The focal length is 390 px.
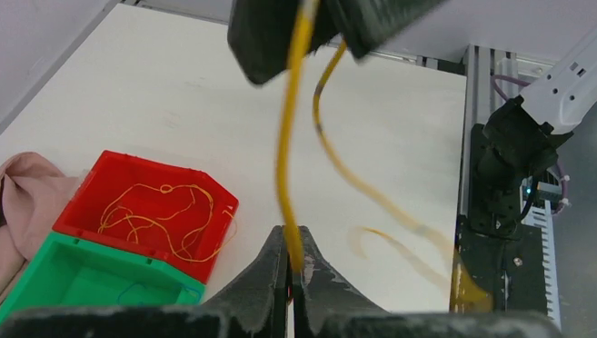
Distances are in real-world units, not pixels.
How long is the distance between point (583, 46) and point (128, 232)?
577 millimetres

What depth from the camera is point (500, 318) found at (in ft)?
0.11

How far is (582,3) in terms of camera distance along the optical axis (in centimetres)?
65.8

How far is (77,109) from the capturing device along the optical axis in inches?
25.32

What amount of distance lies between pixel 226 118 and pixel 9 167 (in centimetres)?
30.4

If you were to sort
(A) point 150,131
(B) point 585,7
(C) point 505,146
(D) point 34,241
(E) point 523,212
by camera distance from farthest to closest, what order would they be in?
(B) point 585,7 → (A) point 150,131 → (E) point 523,212 → (C) point 505,146 → (D) point 34,241

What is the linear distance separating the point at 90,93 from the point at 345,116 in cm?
43.3

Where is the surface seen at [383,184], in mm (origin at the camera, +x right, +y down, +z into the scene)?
(126, 24, 582)

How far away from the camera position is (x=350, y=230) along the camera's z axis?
0.54 m

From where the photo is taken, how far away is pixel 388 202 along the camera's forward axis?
566 millimetres

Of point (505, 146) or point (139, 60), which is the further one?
point (139, 60)

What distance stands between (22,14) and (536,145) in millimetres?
784

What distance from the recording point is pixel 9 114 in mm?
639

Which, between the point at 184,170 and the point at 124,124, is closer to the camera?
the point at 184,170

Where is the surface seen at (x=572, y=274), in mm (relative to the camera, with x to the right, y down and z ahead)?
(363, 140, 512)

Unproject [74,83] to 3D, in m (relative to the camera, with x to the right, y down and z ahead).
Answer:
(-0.388, -0.148, 0.677)

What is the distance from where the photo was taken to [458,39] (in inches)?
30.07

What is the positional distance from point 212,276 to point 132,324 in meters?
0.49

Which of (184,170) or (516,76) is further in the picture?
(516,76)

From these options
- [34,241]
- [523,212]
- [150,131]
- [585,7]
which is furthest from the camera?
[585,7]

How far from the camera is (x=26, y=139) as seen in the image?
1.989 ft

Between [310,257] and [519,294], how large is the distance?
0.49 meters

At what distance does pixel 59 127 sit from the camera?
621 millimetres
